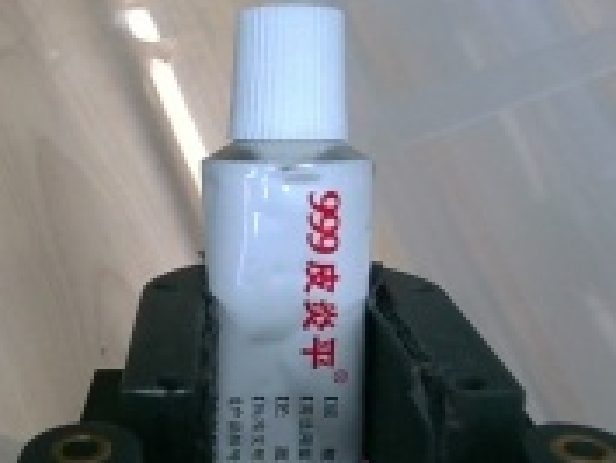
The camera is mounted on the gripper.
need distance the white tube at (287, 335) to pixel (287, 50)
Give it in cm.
approx 3.7 cm
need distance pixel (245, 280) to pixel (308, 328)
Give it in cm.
approx 1.0 cm
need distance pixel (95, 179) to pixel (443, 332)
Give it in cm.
approx 21.6 cm
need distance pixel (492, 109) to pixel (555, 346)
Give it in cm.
approx 9.6 cm
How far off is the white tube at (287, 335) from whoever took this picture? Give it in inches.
Close to 3.7 in.
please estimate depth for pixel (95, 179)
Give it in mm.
279 mm, roughly.
